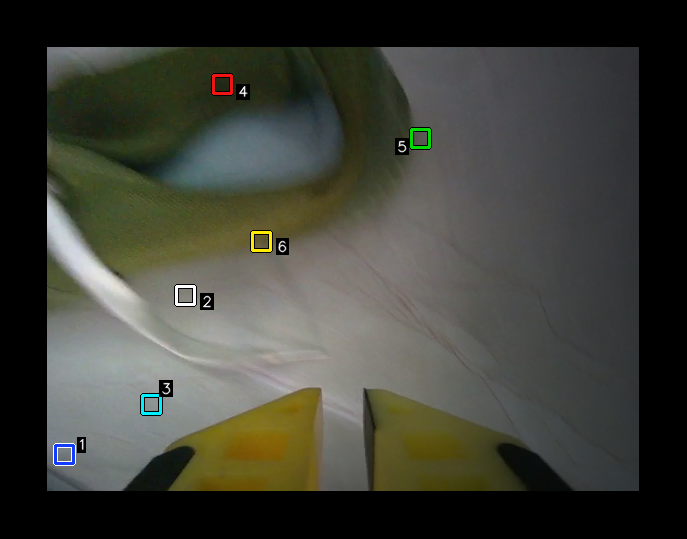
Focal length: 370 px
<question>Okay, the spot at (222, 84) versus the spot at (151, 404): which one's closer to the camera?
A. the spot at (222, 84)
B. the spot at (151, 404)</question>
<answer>A</answer>
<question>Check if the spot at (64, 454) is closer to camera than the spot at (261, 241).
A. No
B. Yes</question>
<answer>A</answer>
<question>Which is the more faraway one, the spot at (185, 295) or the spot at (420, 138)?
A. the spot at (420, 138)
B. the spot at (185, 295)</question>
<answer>B</answer>
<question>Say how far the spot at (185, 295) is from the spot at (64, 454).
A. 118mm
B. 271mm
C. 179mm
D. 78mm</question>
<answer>A</answer>
